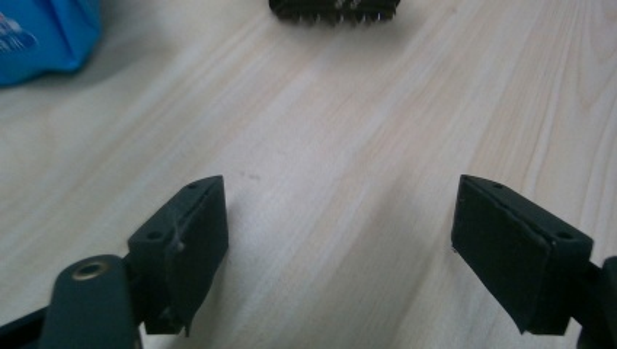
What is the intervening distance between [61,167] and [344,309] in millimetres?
108

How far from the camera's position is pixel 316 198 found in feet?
0.378

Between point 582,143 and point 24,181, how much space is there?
0.734 feet

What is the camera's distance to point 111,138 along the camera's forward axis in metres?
0.117

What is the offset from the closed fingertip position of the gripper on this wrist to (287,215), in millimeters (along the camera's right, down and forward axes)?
(-17, 7, -3)

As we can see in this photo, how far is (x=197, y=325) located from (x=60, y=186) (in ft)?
0.219

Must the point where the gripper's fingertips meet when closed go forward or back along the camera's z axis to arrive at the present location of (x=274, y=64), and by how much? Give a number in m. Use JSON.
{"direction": "forward", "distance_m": 0.029}

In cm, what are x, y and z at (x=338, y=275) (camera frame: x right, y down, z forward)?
(1.0, 3.3, 10.4)

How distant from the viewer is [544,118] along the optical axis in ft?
0.479

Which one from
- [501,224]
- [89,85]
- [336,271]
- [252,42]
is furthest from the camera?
[252,42]

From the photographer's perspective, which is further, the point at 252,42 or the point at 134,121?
the point at 252,42

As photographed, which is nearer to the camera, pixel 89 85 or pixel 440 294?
pixel 440 294

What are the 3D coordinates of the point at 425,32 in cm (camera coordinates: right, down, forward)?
(6.1, -7.4, 16.4)

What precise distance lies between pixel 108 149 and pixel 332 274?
0.092 metres

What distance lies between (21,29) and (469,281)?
0.171 meters

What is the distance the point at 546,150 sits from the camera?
5.41 inches

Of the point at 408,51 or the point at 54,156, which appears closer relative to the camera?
the point at 54,156

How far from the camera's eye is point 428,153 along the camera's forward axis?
130mm

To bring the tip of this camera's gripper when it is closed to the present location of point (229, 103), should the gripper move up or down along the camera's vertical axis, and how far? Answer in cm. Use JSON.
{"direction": "up", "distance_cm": 3.7}

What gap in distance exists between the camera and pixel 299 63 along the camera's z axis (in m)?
0.144

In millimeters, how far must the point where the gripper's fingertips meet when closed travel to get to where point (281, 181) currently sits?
21

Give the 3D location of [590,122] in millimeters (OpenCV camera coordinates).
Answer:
(133, -24, 148)

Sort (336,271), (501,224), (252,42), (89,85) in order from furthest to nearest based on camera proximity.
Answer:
(252,42), (89,85), (336,271), (501,224)

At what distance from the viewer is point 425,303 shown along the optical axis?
0.337ft

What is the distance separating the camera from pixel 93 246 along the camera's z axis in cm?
9.9

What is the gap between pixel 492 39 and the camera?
16.8cm

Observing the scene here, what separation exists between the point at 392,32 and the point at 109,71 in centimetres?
13.2
